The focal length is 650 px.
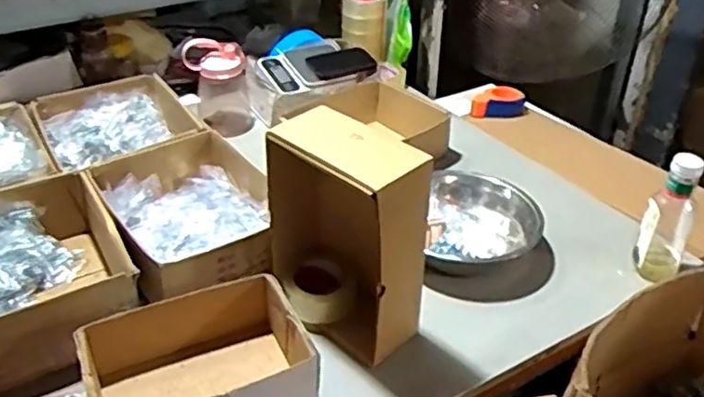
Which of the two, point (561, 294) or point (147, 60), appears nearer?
point (561, 294)

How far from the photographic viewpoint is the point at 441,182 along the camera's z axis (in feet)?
3.88

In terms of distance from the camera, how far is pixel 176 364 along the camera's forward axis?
34.19 inches

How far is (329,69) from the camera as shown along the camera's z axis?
157.2 cm

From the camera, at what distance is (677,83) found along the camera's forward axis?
8.183 ft

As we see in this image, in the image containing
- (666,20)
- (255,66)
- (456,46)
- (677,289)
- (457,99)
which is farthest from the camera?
(666,20)

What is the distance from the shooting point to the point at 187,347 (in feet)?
2.90

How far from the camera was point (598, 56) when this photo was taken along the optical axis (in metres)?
2.62

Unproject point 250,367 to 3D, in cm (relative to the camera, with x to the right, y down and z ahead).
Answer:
(-13.5, 22.5, 86.9)

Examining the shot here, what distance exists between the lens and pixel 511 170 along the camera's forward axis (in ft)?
4.59

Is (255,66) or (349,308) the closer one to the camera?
(349,308)

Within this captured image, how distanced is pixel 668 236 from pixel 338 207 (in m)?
0.57

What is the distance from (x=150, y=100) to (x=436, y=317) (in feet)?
2.82

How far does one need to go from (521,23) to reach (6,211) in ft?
5.08

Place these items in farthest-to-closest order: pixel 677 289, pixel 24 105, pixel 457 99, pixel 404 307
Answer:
1. pixel 457 99
2. pixel 24 105
3. pixel 677 289
4. pixel 404 307

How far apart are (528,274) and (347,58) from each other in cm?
74.3

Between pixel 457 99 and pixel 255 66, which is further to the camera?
pixel 457 99

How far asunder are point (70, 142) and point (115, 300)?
652 millimetres

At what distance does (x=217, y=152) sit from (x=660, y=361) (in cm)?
87.3

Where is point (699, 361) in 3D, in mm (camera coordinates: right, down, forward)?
(585, 273, 1145)

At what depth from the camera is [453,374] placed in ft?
3.03

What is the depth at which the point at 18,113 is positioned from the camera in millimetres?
1354

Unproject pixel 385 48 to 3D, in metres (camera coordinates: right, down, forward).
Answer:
(0.088, -0.402, 1.748)
